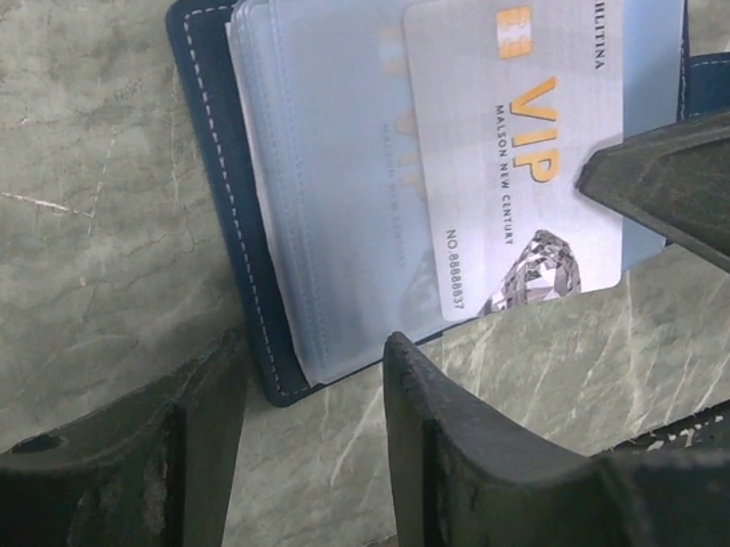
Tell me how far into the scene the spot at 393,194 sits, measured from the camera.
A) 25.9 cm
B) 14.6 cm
B)
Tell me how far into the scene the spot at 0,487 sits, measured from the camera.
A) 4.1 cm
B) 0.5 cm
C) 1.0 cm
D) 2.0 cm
A)
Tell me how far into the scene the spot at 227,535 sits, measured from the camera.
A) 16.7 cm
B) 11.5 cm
A)
